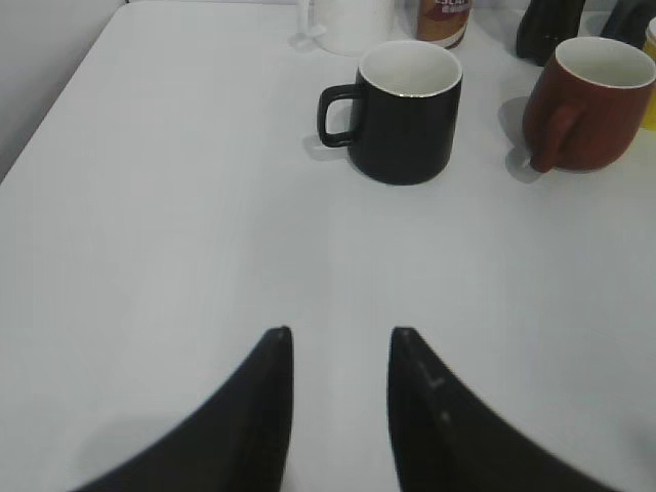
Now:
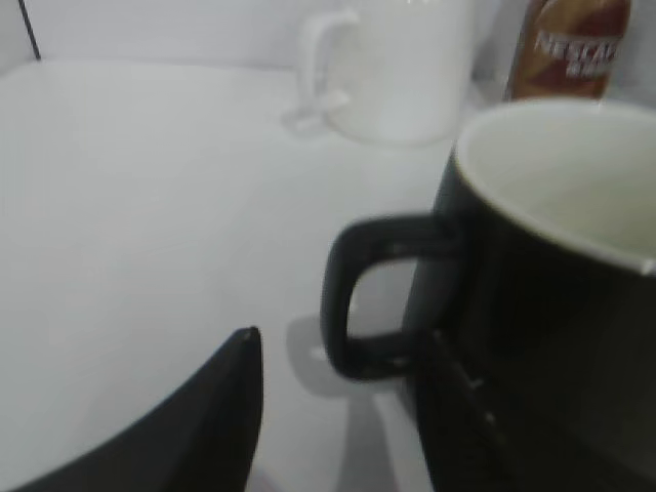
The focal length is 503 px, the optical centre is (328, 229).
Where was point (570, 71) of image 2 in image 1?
[444, 9]
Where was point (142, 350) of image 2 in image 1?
[247, 148]
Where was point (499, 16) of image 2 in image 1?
out of view
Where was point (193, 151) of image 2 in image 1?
[242, 62]
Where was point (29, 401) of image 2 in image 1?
[210, 164]
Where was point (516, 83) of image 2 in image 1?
[419, 15]
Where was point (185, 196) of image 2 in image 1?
[245, 87]
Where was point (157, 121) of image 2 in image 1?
[217, 45]
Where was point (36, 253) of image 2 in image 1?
[186, 115]
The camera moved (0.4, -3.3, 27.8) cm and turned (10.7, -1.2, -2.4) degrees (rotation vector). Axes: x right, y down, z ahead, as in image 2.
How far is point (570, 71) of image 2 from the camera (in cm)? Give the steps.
Match in image 1: (444, 9)
Lens distortion: small
Without the rotation = (444, 9) rotated by (-10.7, 1.2, 2.4) degrees = (455, 118)
Parallax in x = 455 − 570 = -115 px
Pixels from centre = 455 − 328 = 127 px
Depth = (focal length × move right − pixels from centre × move ahead) / parallax = (503 × 0.4 − 127 × 27.8) / (-115) = (201.2 − 3530.6) / (-115) = -3329.4 / (-115) = 29.0 cm
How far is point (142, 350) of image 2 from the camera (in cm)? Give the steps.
Match in image 1: (247, 148)
Lens distortion: small
Without the rotation = (247, 148) rotated by (-10.7, 1.2, 2.4) degrees = (260, 240)
Parallax in x = 260 − 142 = 118 px
Pixels from centre = 260 − 328 = -68 px
Depth = (focal length × move right − pixels from centre × move ahead) / parallax = (503 × 0.4 − (-68) × 27.8) / 118 = (201.2 − (-1890.4)) / 118 = 2091.6 / 118 = 17.7 cm
